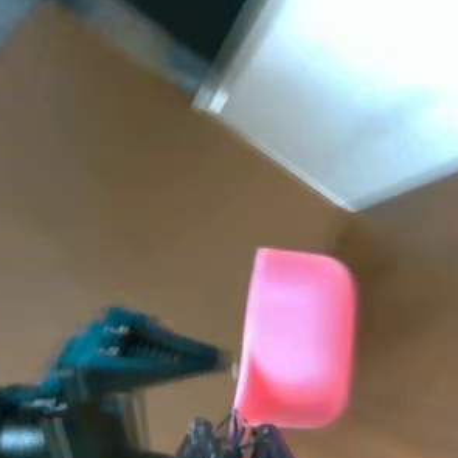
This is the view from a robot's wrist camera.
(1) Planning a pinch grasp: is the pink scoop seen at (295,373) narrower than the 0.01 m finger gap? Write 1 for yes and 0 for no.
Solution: 0
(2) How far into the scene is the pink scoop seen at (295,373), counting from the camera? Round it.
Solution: 10 cm
